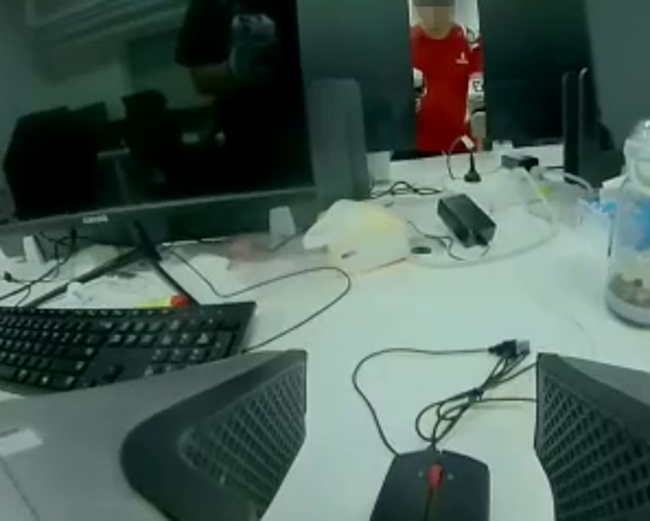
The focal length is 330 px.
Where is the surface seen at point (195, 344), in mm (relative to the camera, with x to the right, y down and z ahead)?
(-116, 76, 304)

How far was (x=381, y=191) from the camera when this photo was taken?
0.72 m

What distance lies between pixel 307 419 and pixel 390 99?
0.63m

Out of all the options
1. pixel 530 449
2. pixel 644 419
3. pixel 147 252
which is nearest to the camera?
pixel 644 419

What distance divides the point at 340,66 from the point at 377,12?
14.7 cm

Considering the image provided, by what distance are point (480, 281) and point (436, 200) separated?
11.99 inches

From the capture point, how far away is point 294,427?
0.321 ft

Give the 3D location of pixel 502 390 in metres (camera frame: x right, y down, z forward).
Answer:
(0.125, 0.102, 0.220)

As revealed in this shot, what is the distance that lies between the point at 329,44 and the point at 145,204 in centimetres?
49.4

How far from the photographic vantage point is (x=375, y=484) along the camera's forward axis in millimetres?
187

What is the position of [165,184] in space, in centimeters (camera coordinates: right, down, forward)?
(-20.2, -8.7, 40.7)

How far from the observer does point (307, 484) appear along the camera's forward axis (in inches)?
7.73

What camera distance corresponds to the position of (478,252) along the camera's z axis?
16.22 inches

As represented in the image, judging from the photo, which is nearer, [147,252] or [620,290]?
[620,290]

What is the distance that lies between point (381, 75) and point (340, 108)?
0.24m

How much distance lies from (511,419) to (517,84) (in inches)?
27.87

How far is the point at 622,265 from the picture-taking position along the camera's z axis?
0.703 ft

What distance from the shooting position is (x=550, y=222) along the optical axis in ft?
1.47

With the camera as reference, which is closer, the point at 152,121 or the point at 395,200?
the point at 152,121

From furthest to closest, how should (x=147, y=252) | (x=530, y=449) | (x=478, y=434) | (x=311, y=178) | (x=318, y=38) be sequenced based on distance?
1. (x=318, y=38)
2. (x=147, y=252)
3. (x=311, y=178)
4. (x=478, y=434)
5. (x=530, y=449)

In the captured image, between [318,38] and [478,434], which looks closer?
[478,434]

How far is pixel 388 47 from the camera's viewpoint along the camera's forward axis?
0.60 m

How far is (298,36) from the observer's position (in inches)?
12.52
